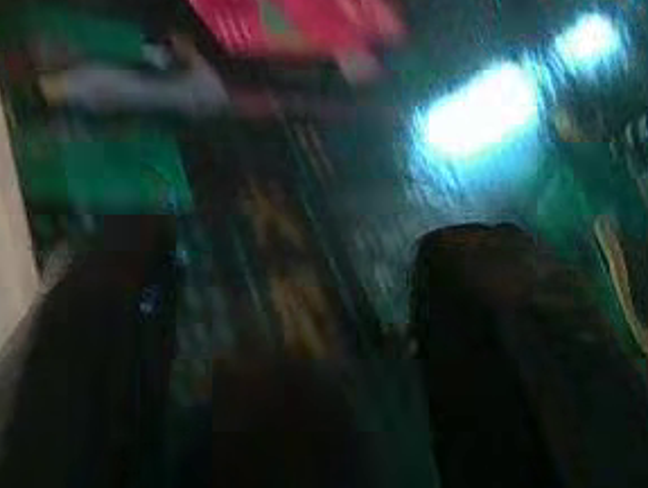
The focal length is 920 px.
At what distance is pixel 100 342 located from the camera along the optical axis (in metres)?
0.075

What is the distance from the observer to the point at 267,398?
0.394 ft

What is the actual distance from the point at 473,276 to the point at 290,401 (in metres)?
0.045

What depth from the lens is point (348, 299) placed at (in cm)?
13.2

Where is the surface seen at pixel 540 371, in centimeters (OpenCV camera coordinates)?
(1.6, 0.9, 7.1)

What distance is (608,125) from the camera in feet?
0.549

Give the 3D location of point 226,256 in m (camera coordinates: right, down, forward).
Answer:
(-0.014, 0.002, 0.128)

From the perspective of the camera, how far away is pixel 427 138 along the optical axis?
0.150 meters

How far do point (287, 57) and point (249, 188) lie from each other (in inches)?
1.05

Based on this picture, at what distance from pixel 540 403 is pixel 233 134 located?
8.0 cm

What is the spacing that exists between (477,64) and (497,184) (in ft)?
0.079

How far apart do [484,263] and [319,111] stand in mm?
65

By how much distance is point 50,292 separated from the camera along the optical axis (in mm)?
91

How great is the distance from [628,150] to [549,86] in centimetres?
1.7

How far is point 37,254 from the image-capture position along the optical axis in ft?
0.391

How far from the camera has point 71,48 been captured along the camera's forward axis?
13.4cm

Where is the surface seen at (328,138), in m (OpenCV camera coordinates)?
(0.001, -0.016, 0.143)

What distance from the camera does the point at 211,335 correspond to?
0.122 m
